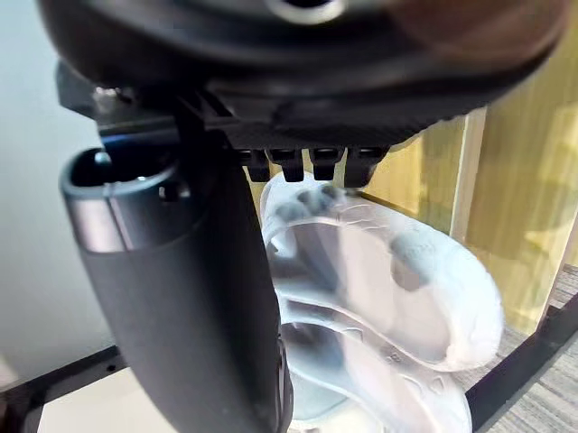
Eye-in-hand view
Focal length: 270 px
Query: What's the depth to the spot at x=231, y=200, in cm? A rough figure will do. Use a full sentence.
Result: The z-distance from the camera to the spot at x=231, y=200 is 6 cm.
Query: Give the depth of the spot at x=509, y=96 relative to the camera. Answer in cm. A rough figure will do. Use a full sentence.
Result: Relative to the camera, the spot at x=509, y=96 sits at a depth of 22 cm.
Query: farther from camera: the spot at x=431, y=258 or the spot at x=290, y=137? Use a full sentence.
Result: Depth comparison of the spot at x=431, y=258 and the spot at x=290, y=137: the farther is the spot at x=431, y=258.
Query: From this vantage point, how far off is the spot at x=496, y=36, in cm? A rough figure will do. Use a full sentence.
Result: Seen from the camera, the spot at x=496, y=36 lies at a depth of 4 cm.
